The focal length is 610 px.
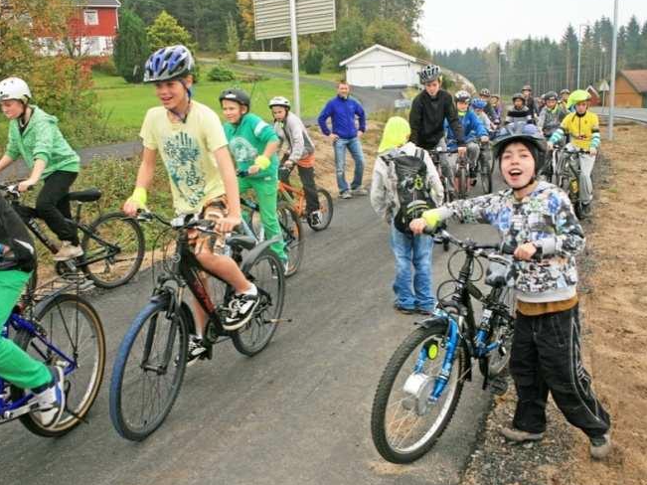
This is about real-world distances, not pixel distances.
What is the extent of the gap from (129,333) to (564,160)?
27.4ft

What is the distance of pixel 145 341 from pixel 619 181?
13.0m

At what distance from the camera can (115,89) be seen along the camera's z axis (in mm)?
35820

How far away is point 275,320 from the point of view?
5417 mm

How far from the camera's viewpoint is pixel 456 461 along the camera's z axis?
146 inches

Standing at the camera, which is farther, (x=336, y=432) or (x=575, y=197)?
(x=575, y=197)

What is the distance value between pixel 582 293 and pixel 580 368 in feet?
10.2

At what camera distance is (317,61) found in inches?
2471

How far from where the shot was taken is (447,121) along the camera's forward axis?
28.7 feet

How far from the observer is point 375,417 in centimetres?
343

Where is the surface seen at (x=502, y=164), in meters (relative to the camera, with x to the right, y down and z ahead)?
(1.02, -0.45, 3.60)

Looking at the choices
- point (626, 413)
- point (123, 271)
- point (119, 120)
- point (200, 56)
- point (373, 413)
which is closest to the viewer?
point (373, 413)

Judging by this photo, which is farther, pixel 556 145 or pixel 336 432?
pixel 556 145

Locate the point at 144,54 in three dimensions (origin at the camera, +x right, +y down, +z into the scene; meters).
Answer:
(-13.06, -13.76, 43.75)

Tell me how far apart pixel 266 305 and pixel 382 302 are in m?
1.66

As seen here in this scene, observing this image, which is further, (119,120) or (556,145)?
(119,120)

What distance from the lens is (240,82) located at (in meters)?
40.3

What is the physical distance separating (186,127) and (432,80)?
516cm

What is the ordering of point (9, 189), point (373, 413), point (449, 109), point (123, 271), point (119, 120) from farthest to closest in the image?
point (119, 120) > point (449, 109) > point (123, 271) > point (9, 189) > point (373, 413)

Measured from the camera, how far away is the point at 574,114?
1072cm

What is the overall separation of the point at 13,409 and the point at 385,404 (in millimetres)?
2116

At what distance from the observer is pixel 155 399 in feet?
13.2

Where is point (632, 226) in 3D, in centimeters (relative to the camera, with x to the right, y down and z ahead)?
(467, -25, 964)
